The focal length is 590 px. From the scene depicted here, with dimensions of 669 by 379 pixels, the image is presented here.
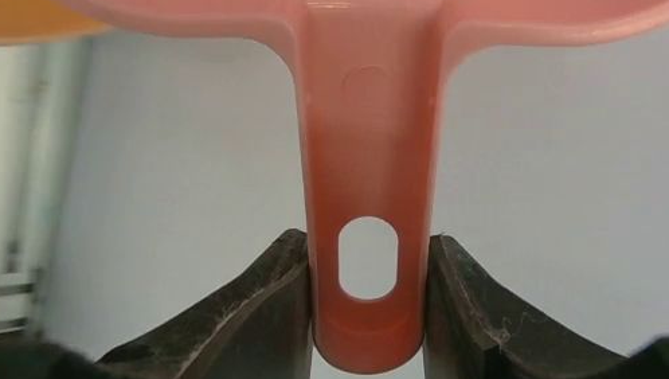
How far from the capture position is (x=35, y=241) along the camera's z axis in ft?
1.489

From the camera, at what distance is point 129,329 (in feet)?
1.406

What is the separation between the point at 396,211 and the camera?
113 millimetres

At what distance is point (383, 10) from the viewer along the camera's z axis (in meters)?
0.097

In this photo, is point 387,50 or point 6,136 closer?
point 387,50

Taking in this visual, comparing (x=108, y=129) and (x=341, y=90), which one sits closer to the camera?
(x=341, y=90)

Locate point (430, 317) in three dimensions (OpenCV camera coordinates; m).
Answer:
(0.020, 0.026, 0.120)

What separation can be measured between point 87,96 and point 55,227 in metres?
0.106

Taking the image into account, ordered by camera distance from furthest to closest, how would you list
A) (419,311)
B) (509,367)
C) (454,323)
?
(419,311), (454,323), (509,367)

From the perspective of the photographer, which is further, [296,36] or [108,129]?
[108,129]

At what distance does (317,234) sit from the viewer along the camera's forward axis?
119 millimetres

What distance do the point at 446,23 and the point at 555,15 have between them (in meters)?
0.018

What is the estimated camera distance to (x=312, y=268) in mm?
123

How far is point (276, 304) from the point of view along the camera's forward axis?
0.099 metres

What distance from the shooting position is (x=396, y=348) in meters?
0.127

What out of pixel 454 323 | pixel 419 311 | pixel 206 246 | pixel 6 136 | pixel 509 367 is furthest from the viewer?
pixel 6 136

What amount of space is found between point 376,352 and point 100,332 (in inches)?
15.19

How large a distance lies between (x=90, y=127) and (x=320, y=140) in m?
0.377

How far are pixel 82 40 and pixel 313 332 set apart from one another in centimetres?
36.7

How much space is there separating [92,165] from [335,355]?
36.4cm

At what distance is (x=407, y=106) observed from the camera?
4.06 inches

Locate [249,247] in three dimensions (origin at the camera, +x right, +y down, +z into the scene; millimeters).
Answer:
(-47, 33, 336)

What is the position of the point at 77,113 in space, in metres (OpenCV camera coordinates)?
(-0.187, -0.056, 0.439)
